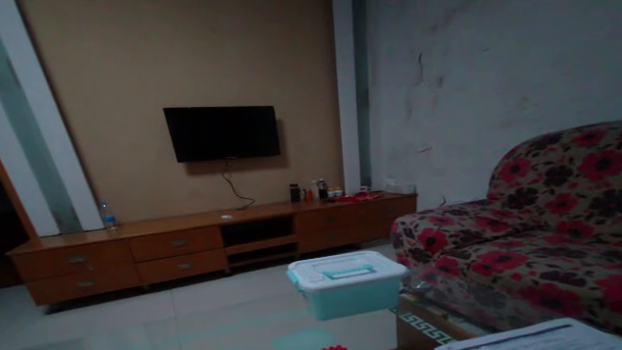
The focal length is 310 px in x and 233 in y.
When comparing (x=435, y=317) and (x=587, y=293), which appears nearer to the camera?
(x=435, y=317)

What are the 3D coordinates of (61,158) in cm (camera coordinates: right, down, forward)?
(-143.4, -13.2, 178.5)

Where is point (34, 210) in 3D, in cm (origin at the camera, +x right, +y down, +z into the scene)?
(-167.3, 27.0, 175.5)

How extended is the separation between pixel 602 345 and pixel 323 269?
52.2cm

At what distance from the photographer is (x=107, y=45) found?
196.1 centimetres

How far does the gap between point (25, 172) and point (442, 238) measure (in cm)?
222.5

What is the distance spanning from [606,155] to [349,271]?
1319 mm

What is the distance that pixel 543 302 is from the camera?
0.881 m

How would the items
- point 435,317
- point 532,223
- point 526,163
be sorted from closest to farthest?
point 435,317, point 532,223, point 526,163

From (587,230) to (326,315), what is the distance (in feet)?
4.358

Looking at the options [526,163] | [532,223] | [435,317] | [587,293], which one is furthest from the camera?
[526,163]

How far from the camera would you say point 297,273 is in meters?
0.668

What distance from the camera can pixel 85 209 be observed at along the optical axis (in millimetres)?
1888

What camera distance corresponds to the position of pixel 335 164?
9.134 feet

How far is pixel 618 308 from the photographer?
0.763m

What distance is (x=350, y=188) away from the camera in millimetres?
2784

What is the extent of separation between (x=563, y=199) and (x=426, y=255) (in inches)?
28.56

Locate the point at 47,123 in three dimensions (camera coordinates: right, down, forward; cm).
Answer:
(-142.8, -36.2, 173.7)

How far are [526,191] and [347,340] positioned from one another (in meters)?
1.261

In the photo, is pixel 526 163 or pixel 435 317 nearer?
pixel 435 317

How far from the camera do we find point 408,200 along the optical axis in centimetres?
238.8

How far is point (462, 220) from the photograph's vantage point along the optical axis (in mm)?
1354
